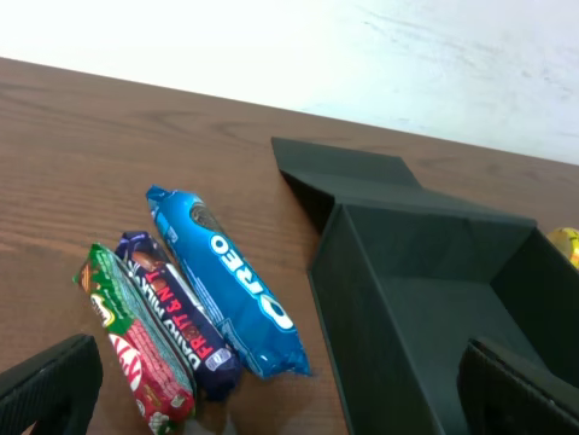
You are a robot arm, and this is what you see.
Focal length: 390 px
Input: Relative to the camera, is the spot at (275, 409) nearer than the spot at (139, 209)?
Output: Yes
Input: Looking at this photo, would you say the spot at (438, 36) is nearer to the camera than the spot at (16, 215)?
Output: No
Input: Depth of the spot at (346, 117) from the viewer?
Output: 65.9 cm
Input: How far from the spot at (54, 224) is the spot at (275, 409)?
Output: 22.5 cm
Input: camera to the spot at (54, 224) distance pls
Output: 31.1 cm
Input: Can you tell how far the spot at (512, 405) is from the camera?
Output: 7.6 cm
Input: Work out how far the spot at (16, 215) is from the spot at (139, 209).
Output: 9.6 cm
